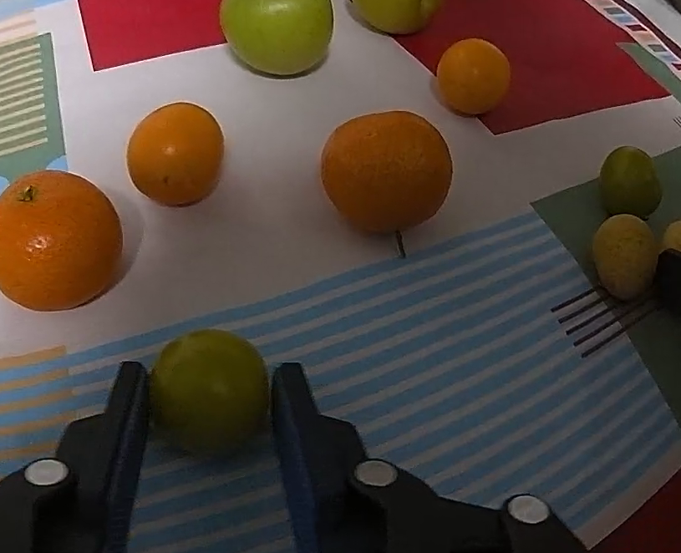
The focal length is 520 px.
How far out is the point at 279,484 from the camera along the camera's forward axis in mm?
117

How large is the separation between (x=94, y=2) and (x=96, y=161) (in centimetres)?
12.9

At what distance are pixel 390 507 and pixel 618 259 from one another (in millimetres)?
124

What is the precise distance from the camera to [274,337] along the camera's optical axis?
0.462 ft

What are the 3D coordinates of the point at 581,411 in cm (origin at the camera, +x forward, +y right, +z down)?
(13.9, 7.4, 4.0)

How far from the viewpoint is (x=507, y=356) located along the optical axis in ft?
0.484

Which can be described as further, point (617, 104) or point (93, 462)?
point (617, 104)

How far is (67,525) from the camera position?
0.064 m

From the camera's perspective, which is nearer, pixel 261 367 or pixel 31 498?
pixel 31 498

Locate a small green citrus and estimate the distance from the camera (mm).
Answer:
(210, 390), 105 mm

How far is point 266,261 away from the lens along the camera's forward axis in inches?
6.12

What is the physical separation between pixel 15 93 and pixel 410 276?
191mm

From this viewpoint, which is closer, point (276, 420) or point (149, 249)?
point (276, 420)

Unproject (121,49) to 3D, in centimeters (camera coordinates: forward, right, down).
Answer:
(21.7, -10.3, -11.2)

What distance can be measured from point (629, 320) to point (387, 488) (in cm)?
12.7

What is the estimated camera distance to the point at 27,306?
0.405 ft

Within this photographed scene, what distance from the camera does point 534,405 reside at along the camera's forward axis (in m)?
0.139

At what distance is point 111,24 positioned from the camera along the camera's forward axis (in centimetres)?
22.4
